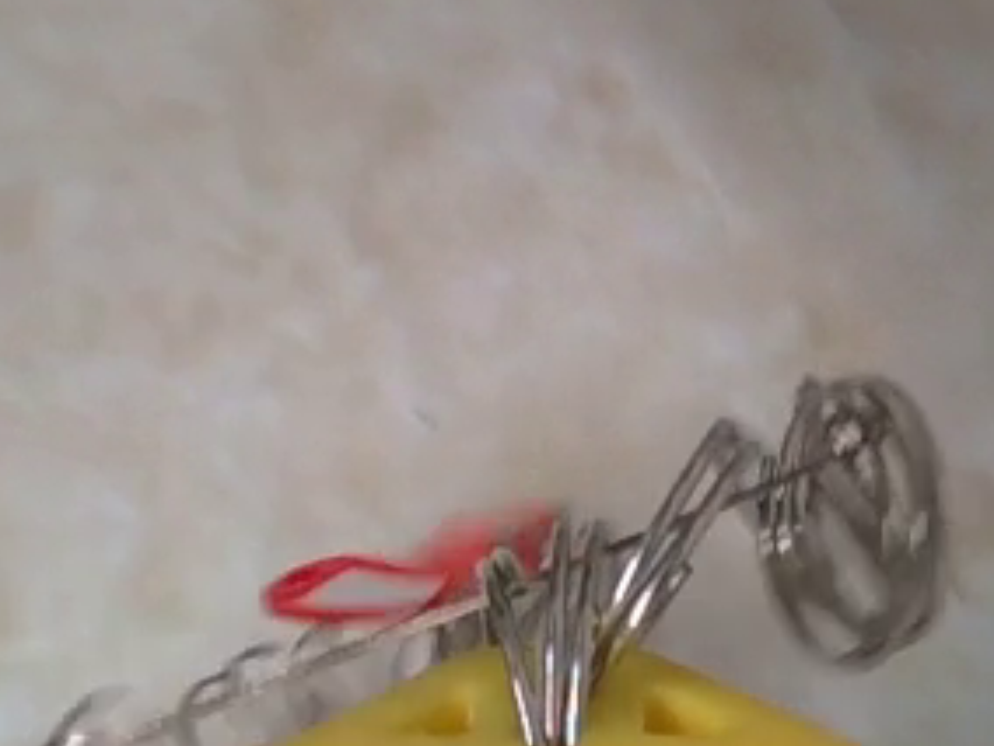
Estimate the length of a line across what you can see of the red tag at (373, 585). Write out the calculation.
Real span ≈ 6.6 cm
Opposite edges: (273, 615), (549, 534)
Span in the image = sqrt((549 - 273)^2 + (615 - 534)^2) = 288 px
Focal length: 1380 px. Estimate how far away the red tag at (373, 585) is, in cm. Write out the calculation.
Depth = focal length * real span / span in the image = 1380 * 6.6 / 288 = 31.6 cm
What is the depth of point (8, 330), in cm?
35.7
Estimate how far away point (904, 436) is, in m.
0.34
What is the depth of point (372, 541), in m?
0.33
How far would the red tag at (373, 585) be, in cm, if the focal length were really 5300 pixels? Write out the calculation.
Depth = focal length * real span / span in the image = 5300 * 6.6 / 288 = 121.5 cm
